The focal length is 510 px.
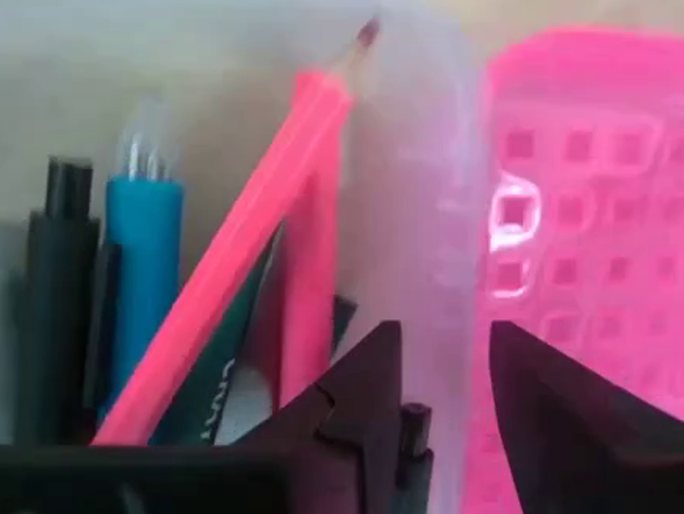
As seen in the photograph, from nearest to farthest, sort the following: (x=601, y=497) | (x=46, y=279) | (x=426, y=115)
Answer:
1. (x=601, y=497)
2. (x=46, y=279)
3. (x=426, y=115)

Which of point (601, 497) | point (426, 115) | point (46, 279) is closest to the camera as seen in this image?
point (601, 497)

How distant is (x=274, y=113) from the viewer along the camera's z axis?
109 millimetres

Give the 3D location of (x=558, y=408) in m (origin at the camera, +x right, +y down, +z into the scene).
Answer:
(0.030, 0.021, 0.068)

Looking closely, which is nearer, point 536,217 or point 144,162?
point 144,162

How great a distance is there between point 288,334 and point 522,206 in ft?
0.224

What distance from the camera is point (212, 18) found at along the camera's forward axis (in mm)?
102

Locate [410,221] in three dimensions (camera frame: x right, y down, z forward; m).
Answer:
(0.017, -0.008, 0.119)

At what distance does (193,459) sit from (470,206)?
0.100m

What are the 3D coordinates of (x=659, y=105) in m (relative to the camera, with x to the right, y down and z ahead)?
(0.088, -0.042, 0.132)

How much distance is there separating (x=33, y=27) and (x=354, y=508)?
0.095 meters

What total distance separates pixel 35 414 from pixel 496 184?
0.107 meters

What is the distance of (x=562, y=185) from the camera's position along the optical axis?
0.130 metres

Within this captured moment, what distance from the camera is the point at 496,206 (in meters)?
0.126

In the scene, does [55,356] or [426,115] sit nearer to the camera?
[55,356]

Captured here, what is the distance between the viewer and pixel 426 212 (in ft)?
0.393

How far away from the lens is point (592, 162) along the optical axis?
0.430 feet

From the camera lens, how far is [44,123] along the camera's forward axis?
0.098m

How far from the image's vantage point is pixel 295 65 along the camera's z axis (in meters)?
0.109

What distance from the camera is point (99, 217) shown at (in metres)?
0.103

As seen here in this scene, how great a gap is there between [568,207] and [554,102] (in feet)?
0.092

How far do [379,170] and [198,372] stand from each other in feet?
0.187

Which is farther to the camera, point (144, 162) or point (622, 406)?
point (144, 162)
